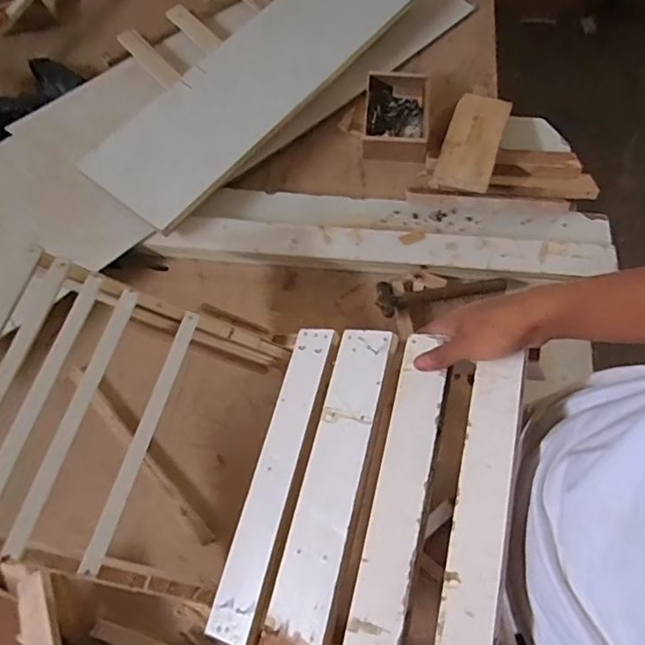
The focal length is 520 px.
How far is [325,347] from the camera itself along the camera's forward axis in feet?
2.057

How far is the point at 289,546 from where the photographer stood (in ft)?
1.779

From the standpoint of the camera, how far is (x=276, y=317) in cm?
76.8

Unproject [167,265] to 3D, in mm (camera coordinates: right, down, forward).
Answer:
(-230, -87, 793)

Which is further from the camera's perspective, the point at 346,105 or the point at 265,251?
the point at 346,105

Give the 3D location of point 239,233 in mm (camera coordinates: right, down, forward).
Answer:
(-118, -128, 750)

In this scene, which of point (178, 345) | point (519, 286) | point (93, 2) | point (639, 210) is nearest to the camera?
point (178, 345)

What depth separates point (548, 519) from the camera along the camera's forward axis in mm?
421

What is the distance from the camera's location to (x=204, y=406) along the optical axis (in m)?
0.715

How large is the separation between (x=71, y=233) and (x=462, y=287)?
567 mm

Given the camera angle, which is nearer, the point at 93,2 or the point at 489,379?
the point at 489,379

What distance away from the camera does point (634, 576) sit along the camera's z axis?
33.7 cm

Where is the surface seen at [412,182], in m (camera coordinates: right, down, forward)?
(0.145, -0.228, 0.826)

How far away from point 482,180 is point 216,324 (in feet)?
1.400

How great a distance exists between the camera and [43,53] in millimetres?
982

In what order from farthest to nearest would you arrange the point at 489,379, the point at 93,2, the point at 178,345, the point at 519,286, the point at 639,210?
the point at 639,210, the point at 93,2, the point at 519,286, the point at 178,345, the point at 489,379

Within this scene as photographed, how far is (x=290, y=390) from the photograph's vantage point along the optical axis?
62.0 centimetres

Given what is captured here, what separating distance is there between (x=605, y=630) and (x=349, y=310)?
1.600 ft

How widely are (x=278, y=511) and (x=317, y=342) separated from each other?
0.190 m

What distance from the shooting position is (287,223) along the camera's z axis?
0.786 metres

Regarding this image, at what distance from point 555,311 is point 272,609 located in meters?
0.386

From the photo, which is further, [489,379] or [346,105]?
[346,105]

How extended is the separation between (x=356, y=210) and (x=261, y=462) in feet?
1.309
